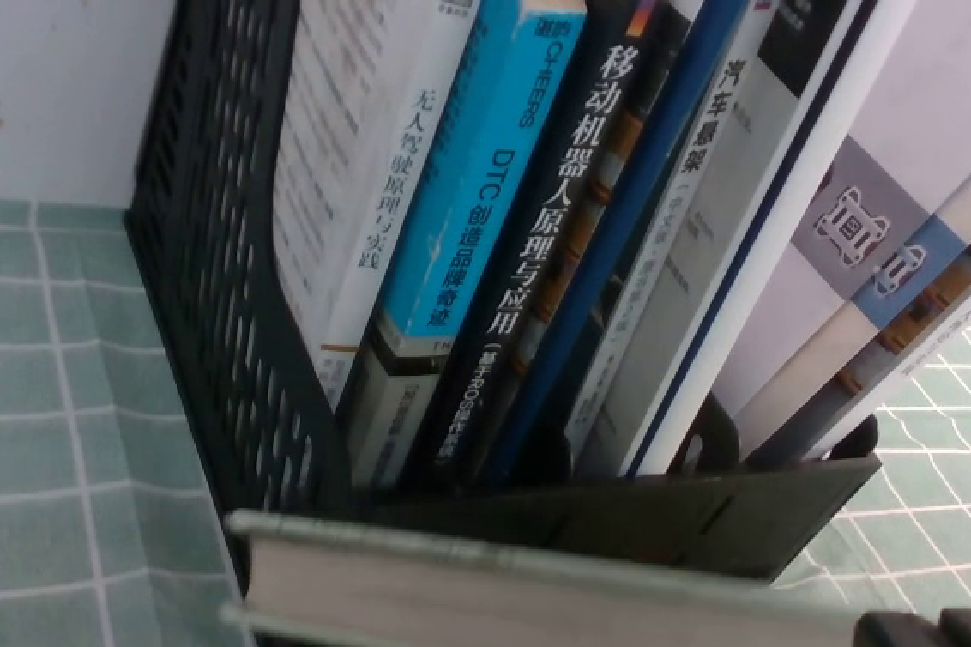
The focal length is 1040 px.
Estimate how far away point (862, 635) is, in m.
0.112
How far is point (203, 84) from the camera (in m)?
0.410
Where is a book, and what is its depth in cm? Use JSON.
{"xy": [522, 42], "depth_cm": 25.0}
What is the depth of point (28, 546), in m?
0.358
